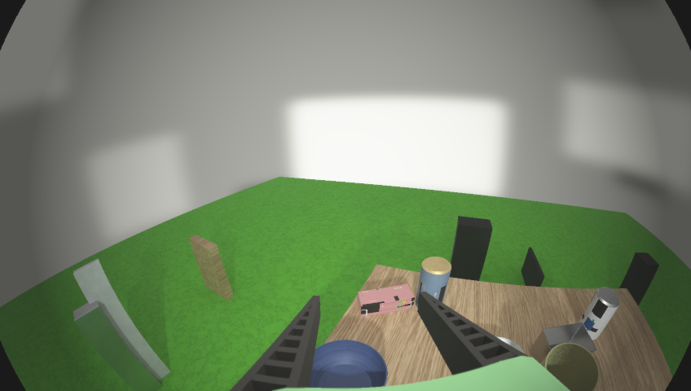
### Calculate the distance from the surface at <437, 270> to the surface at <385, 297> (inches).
5.3 inches.

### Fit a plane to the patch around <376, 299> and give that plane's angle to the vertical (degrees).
89 degrees.

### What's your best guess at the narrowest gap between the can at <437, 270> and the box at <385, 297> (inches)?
0.3 inches.

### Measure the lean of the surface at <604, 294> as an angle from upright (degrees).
89 degrees.

